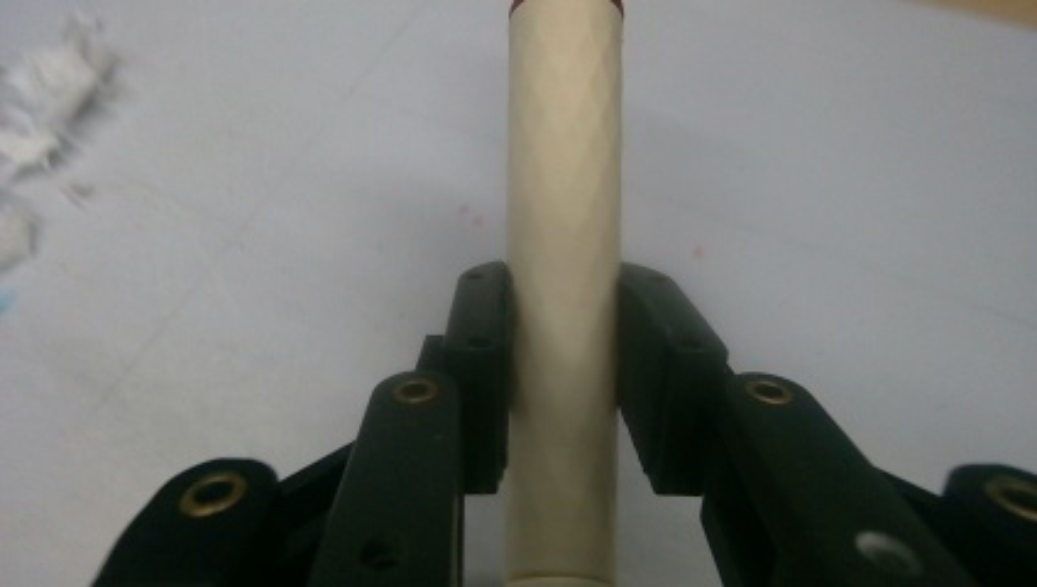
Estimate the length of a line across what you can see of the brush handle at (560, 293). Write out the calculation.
Actual span ≈ 1.8 cm
Endpoints: (514, 293), (614, 294)
Apparent span = √((614 − 514)² + (294 − 293)²) = 100 px
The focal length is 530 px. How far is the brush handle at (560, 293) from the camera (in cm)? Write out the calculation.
Distance = focal length × actual span / apparent span = 530 × 1.8 / 100 = 9.5 cm
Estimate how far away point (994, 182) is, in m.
0.190
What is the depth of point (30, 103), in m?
0.185
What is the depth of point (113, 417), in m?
0.137
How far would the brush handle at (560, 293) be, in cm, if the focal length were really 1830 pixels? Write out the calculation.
Distance = focal length × actual span / apparent span = 1830 × 1.8 / 100 = 32.9 cm
